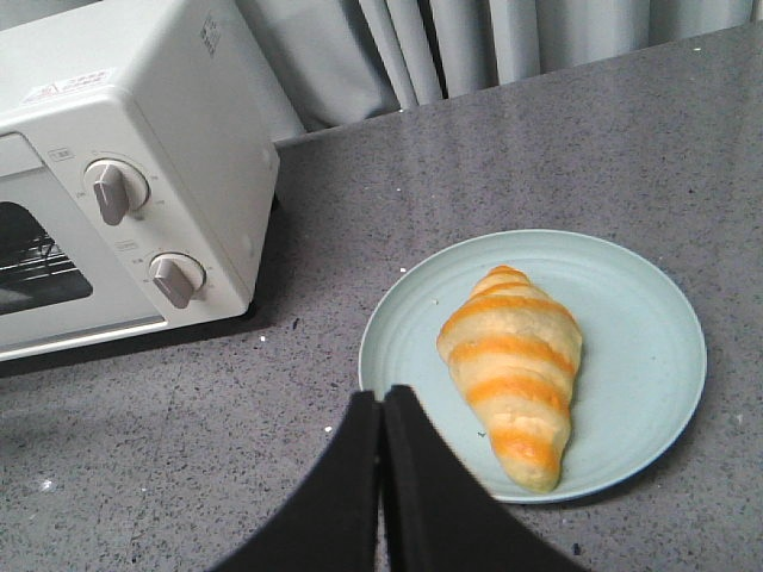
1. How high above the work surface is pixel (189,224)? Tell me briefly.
It's 0.115 m up.
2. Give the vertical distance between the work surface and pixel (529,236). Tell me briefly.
Its height is 0.024 m.
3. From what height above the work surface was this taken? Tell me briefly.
It's 0.307 m up.
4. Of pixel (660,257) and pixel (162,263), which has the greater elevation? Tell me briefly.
It's pixel (162,263).
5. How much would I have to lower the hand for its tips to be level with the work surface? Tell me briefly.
The tips are 0.207 m up.
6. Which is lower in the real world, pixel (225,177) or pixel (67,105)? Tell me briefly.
Pixel (225,177) is lower.
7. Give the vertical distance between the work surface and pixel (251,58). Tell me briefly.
It's 0.092 m up.
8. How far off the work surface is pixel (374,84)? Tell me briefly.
It's 0.025 m up.
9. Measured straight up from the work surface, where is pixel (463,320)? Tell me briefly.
Its height is 0.047 m.
